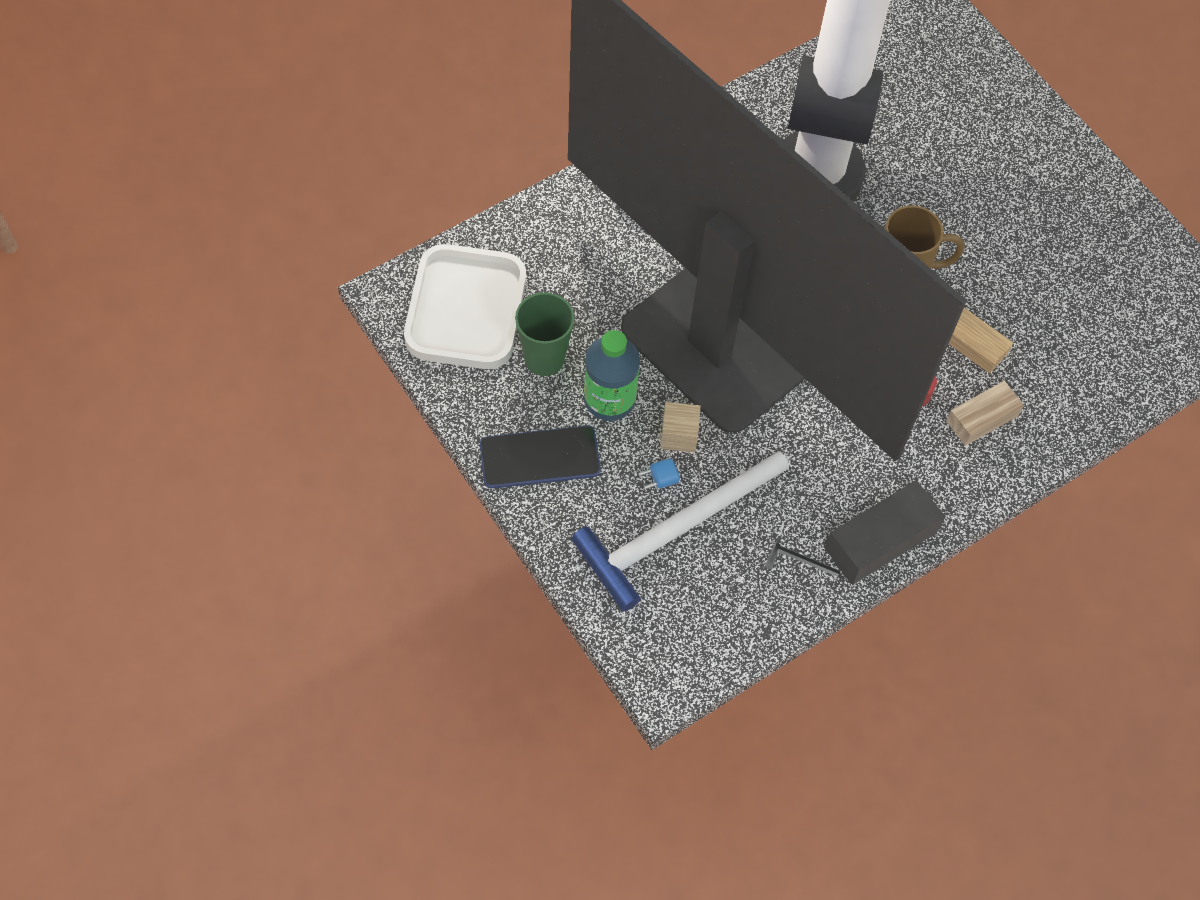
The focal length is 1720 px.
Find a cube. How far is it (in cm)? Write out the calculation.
Pixel: (680, 427)
Opposite edges: (678, 450), (682, 404)
Span in the image = √((682 - 678)² + (450 - 404)²) = 46 px
Actual span ≈ 5.7 cm
Depth = focal length · actual span / span in the image = 1720 · 5.7 / 46 = 213.1 cm
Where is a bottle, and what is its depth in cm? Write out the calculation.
Pixel: (611, 376)
Opposite edges: (585, 374), (638, 376)
Span in the image = √((638 - 585)² + (376 - 374)²) = 53 px
Actual span ≈ 6.4 cm
Depth = focal length · actual span / span in the image = 1720 · 6.4 / 53 = 207.7 cm
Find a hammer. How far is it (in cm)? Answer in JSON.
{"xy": [668, 530], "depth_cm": 207.1}
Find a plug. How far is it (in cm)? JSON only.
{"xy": [662, 474], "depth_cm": 211.1}
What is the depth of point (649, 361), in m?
2.199
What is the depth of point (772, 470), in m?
2.113
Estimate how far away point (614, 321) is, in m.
2.227
